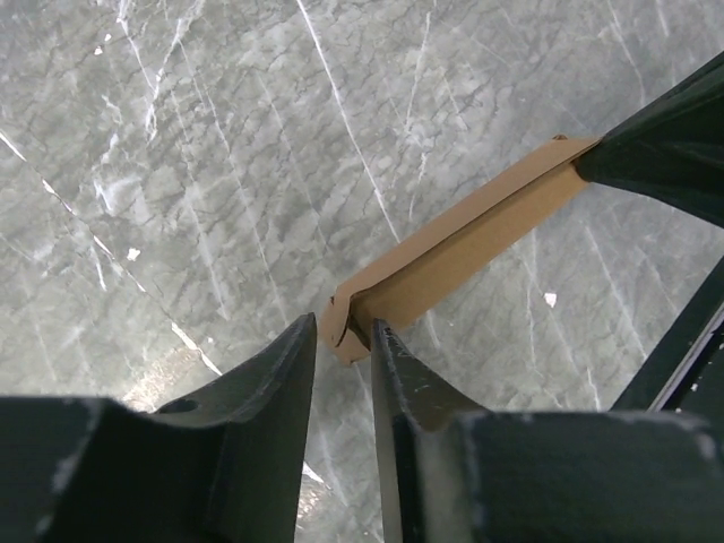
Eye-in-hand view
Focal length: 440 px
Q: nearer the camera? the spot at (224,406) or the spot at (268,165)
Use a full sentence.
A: Between the spot at (224,406) and the spot at (268,165), the one that comes first in depth is the spot at (224,406).
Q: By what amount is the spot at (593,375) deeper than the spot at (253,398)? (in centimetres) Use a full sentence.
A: Relative to the spot at (253,398), the spot at (593,375) is further back by 19.1 cm.
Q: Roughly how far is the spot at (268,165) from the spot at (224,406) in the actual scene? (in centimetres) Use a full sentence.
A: The spot at (268,165) and the spot at (224,406) are 20.3 cm apart.
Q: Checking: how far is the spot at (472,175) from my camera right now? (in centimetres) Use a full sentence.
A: The distance from the camera to the spot at (472,175) is 28.1 cm.
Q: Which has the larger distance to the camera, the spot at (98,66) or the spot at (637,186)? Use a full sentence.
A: From the camera's viewpoint, the farther of the spot at (98,66) and the spot at (637,186) is the spot at (98,66).
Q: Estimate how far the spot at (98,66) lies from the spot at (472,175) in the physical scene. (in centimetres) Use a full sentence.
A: The estimated distance from the spot at (98,66) to the spot at (472,175) is 22.9 cm.
